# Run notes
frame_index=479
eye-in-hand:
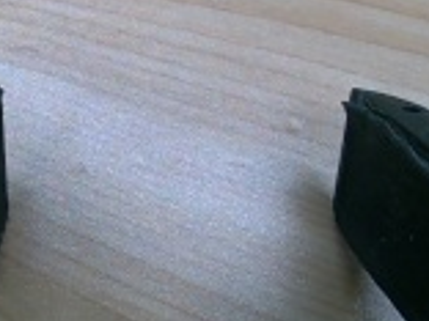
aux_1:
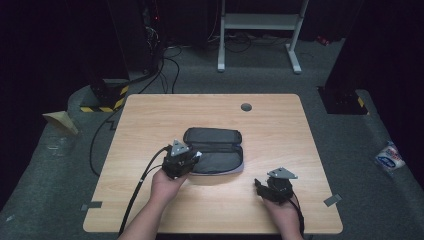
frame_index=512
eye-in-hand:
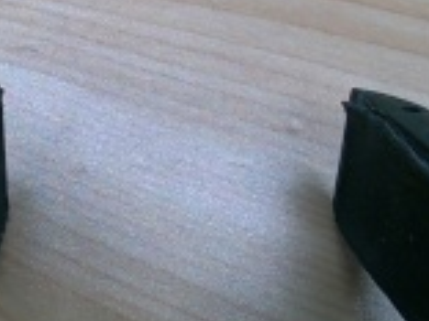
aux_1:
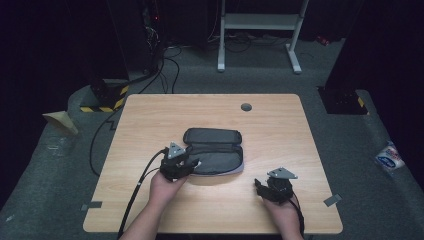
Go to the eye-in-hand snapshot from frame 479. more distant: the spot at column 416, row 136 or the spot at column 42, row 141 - The spot at column 42, row 141
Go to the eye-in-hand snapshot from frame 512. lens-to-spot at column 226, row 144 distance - 11.4cm
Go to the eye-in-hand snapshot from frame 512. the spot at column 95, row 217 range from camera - 10.5cm
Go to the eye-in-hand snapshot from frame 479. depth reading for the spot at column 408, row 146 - 8.0cm
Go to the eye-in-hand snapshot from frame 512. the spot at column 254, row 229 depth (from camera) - 10.8cm
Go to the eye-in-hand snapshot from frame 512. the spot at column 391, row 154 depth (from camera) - 8.2cm
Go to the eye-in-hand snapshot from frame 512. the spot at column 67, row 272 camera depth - 10.0cm
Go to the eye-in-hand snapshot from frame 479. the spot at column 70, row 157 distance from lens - 10.9cm
